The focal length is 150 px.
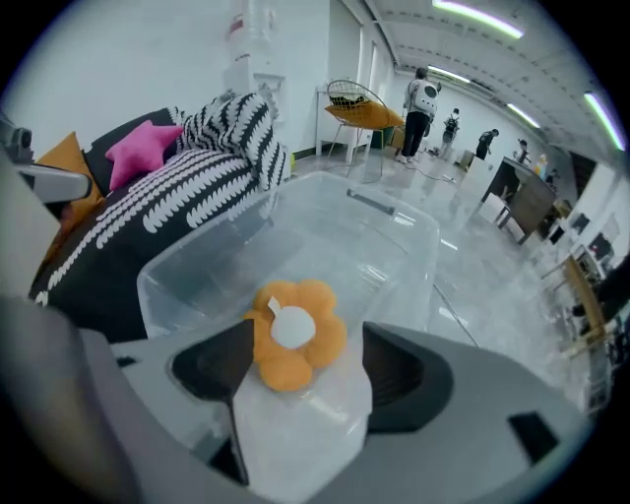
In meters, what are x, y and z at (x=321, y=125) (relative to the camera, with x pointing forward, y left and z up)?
(1.456, -0.144, 1.464)

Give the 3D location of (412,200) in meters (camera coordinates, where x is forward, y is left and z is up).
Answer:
(1.048, -0.846, 0.410)

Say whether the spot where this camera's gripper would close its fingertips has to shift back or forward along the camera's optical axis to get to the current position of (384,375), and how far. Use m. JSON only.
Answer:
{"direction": "back", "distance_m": 0.045}

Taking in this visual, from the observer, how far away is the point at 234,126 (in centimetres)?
31.5

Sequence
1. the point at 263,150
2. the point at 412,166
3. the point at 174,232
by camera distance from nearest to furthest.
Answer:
the point at 174,232 → the point at 263,150 → the point at 412,166

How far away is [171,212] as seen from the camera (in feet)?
0.875

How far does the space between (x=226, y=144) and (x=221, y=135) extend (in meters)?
0.055

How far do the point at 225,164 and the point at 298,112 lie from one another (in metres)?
1.437

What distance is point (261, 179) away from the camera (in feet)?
1.367

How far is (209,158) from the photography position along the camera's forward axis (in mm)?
347

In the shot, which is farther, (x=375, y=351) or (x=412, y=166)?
(x=412, y=166)

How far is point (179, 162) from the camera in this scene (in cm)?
34.8

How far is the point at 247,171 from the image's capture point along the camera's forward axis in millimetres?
394

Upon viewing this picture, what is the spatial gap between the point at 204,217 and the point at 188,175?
0.381 feet

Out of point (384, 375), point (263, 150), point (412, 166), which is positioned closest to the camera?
point (384, 375)

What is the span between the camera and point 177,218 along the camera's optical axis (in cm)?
28.1

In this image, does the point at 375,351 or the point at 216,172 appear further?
the point at 216,172

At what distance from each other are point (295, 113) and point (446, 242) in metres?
1.765

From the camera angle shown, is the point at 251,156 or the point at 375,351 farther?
the point at 251,156

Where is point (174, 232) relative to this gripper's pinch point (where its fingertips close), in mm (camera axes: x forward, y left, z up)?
(179, 312, 95)

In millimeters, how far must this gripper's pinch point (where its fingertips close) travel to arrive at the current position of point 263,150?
461

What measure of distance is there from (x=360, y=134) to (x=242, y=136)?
172.5 cm

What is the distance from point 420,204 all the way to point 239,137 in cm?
132.2

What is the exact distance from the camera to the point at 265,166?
0.408 metres

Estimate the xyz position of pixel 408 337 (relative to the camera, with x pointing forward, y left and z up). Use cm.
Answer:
(5.6, -4.6, -4.0)

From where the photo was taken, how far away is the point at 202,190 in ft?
1.029

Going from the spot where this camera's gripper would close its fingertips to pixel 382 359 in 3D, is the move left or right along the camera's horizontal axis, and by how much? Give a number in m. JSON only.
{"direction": "right", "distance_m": 0.045}
